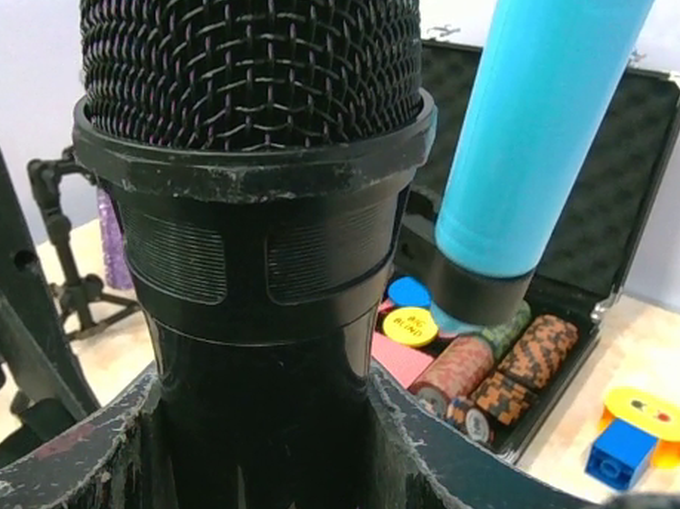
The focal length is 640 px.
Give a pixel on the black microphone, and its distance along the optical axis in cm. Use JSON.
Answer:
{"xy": [254, 144], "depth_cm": 7.7}

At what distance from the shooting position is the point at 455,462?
0.09 metres

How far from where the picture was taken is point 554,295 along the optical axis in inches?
24.00

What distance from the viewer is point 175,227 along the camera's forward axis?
8.2 cm

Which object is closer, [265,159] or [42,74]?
[265,159]

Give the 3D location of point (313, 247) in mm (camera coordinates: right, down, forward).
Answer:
(-4, -1, 85)

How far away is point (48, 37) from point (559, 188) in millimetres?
775

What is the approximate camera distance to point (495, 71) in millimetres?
161

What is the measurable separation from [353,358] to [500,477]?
0.03 m

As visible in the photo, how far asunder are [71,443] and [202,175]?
0.04m

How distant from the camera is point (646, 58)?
0.60 metres

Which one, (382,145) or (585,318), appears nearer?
(382,145)

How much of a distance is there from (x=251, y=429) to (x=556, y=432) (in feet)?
1.55

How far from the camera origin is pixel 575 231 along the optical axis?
613mm

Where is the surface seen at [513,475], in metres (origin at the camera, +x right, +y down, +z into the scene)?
(0.022, 0.028, 0.082)

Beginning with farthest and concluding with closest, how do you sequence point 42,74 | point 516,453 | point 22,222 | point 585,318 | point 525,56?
point 42,74, point 585,318, point 516,453, point 22,222, point 525,56

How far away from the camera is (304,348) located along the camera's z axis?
0.312 feet

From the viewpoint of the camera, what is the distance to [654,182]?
569mm
